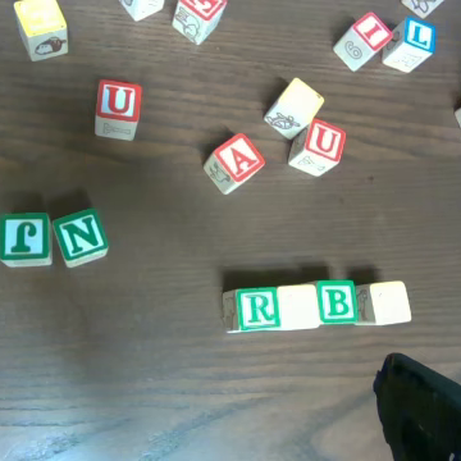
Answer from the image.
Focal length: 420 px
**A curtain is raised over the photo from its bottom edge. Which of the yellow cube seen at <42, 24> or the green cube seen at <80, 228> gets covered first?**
the green cube

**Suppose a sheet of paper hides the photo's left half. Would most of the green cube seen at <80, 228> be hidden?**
yes

